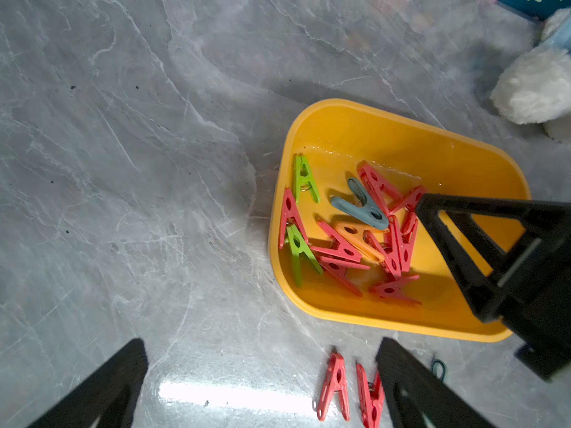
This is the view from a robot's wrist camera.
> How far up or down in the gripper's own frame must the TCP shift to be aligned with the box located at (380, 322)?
down: 6.3 cm
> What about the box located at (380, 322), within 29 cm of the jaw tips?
yes
